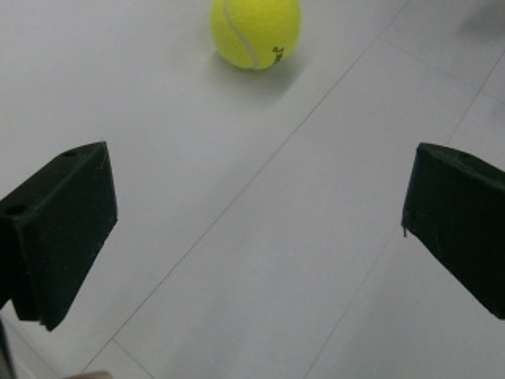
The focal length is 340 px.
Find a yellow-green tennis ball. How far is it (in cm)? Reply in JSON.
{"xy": [256, 26], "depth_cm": 22.2}
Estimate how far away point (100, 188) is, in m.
0.09
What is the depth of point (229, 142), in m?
0.24
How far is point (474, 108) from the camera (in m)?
0.27
